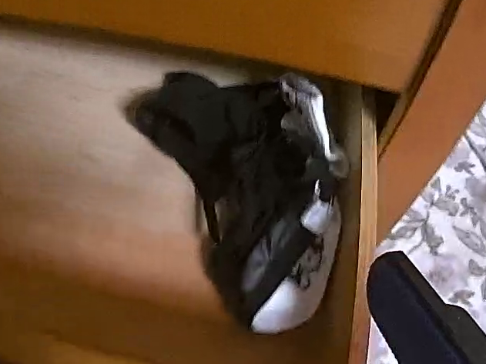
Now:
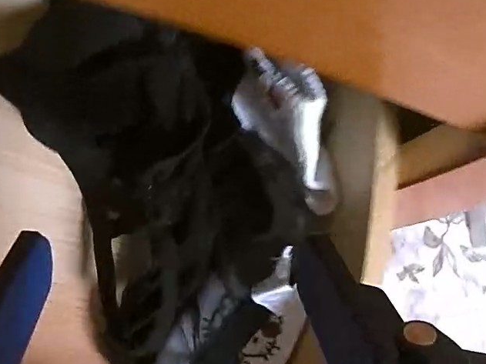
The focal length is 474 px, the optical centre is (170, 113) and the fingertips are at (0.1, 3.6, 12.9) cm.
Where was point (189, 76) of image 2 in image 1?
[255, 112]
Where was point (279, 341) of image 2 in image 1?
[324, 256]
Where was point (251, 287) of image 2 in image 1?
[300, 217]
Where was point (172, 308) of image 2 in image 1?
[253, 236]
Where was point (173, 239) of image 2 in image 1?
[250, 192]
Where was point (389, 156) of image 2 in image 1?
[371, 138]
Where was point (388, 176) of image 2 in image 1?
[372, 150]
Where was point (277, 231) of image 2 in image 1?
[311, 179]
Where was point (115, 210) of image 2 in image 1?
[215, 185]
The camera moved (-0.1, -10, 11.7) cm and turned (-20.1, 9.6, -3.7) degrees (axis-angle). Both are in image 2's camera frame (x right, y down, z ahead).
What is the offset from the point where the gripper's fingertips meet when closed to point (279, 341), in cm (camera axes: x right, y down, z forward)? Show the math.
Match in image 1: (324, 256)
Lens distortion: large, but it has little effect on this depth
Without the rotation = (324, 256) rotated by (20.1, -9.6, 3.7) degrees = (231, 90)
Disparity in y = 90 − 341 = -251 px
Pixels from centre = 90 − 113 = -23 px
Depth = (focal length × move down − pixels from centre × move ahead) / disparity = (474 × (-10) − (-23) × 11.7) / (-251) = (-4740 − (-269.1)) / (-251) = -4470.9 / (-251) = 17.8 cm
Right of the camera ≈ 4.6 cm
Down from the camera ≈ 9.5 cm
From the fingertips = (right, down, depth) − fingertips = (4.6, 9.5, 17.8) − (0.1, 3.6, 12.9) = (4.5, 5.9, 4.9) cm
Is that point where the fingertips would close? no
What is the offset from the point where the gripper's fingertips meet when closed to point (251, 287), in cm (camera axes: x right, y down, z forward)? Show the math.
Match in image 1: (300, 217)
Lens distortion: large, but it has little effect on this depth
Without the rotation = (300, 217) rotated by (20.1, -9.6, 3.7) degrees = (214, 53)
Disparity in y = 53 − 287 = -234 px
Pixels from centre = 53 − 113 = -60 px
Depth = (focal length × move down − pixels from centre × move ahead) / disparity = (474 × (-10) − (-60) × 11.7) / (-234) = (-4740 − (-702)) / (-234) = -4038 / (-234) = 17.3 cm
Right of the camera ≈ 3.1 cm
Down from the camera ≈ 6.7 cm
From the fingertips = (right, down, depth) − fingertips = (3.1, 6.7, 17.3) − (0.1, 3.6, 12.9) = (3.0, 3.1, 4.4) cm
Is that point where the fingertips would close? no
